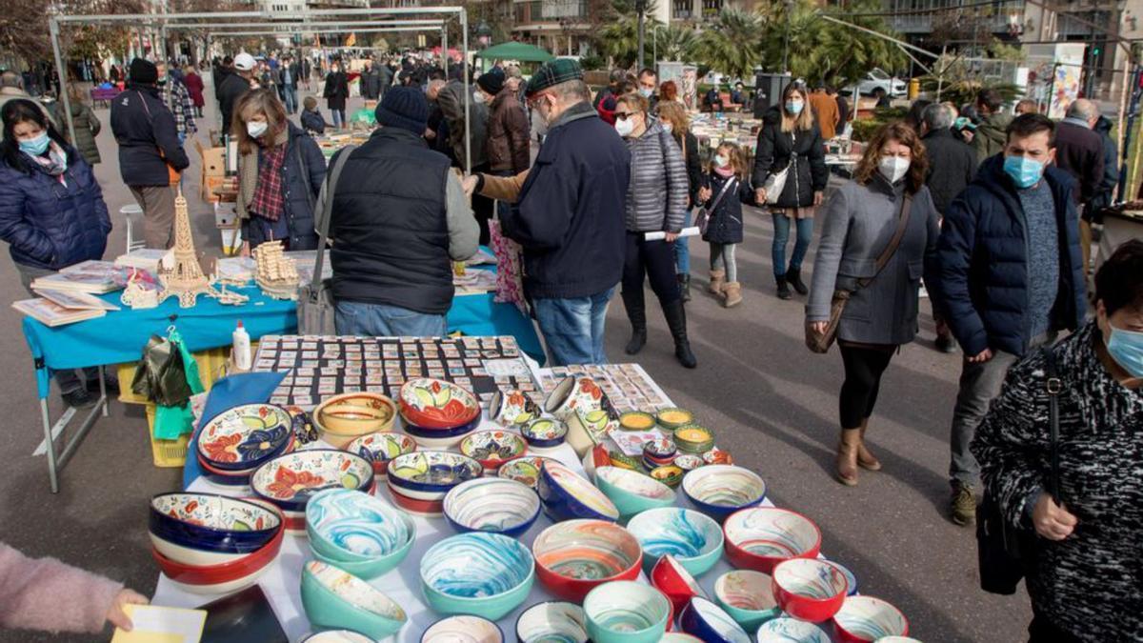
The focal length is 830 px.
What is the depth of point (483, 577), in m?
1.870
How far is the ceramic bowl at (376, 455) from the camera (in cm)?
241.6
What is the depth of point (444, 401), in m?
2.648
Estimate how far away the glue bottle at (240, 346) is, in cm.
325.8
